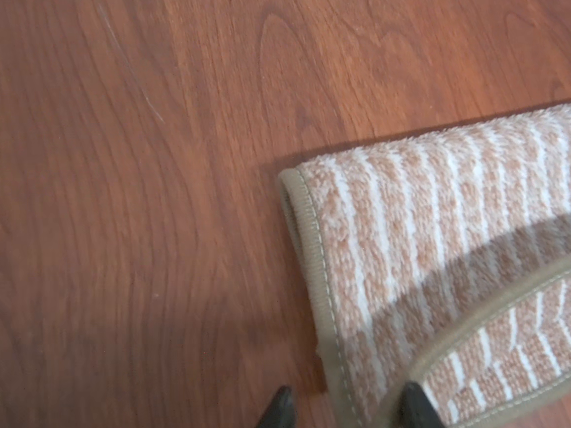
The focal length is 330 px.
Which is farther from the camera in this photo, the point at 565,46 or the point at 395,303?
the point at 565,46

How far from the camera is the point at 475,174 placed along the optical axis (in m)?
0.14

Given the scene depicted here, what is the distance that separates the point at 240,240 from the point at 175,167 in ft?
0.13

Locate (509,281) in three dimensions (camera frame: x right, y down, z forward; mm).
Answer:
(96, 27, 126)

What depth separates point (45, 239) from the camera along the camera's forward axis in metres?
0.14

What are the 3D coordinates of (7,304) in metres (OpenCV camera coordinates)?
(-0.090, 0.028, 0.133)

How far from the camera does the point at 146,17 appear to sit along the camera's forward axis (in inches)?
6.38

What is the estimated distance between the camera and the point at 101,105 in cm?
15.1

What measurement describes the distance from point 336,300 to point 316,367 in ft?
0.08

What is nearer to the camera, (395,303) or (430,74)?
(395,303)

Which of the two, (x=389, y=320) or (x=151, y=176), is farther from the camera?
(x=151, y=176)

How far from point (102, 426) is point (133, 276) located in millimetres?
45

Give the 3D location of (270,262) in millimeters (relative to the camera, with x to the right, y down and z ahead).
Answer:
(-4, 18, 137)

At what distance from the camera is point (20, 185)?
14.3 centimetres

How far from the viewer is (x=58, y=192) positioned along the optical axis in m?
0.14

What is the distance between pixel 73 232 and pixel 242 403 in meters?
0.08

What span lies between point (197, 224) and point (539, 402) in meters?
0.15

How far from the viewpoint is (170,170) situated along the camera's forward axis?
14.6 cm

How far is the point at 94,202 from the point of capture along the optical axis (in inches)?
5.58

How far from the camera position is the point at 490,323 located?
0.387 feet

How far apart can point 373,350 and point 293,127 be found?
94mm
